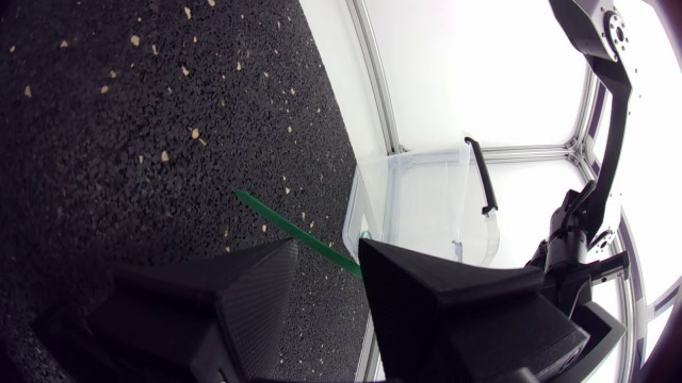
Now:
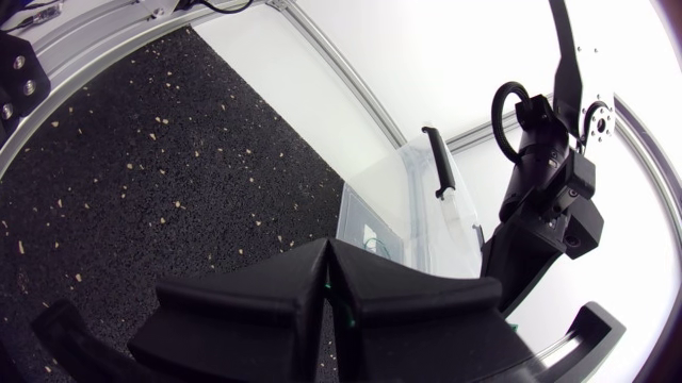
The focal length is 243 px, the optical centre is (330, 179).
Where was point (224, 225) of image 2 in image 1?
[251, 184]
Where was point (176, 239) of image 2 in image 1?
[181, 197]
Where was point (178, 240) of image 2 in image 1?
[184, 199]
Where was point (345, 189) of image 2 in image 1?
[356, 172]
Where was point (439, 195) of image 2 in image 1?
[485, 212]
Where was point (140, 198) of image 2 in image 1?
[134, 103]
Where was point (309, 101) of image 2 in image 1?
[340, 63]
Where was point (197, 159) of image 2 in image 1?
[238, 73]
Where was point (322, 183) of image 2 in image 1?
[342, 158]
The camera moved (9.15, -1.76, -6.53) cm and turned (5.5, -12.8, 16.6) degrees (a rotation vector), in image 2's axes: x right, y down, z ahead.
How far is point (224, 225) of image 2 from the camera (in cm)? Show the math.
Same point in image 1: (251, 184)
Lens distortion: too large to triangulate
Depth ≈ 21.6 cm
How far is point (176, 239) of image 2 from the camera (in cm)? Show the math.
Same point in image 1: (181, 197)
Lens distortion: too large to triangulate
Depth ≈ 17.1 cm
